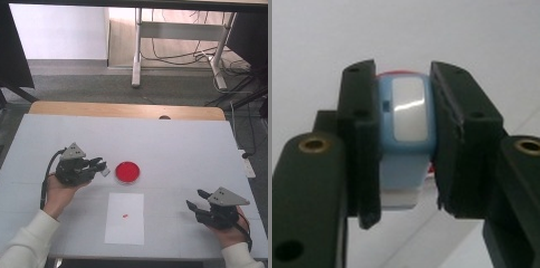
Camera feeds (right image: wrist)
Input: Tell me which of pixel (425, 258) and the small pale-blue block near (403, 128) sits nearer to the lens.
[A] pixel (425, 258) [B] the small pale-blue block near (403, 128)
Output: B
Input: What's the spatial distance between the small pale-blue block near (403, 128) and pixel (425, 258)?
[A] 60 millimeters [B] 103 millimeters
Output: B
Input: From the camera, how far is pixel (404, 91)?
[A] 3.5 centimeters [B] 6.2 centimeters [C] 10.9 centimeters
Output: C
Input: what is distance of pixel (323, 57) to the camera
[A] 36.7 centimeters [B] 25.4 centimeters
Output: B
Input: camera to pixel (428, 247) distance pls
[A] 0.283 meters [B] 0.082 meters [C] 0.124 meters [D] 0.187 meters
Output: D
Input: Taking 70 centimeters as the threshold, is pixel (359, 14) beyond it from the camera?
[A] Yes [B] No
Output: B
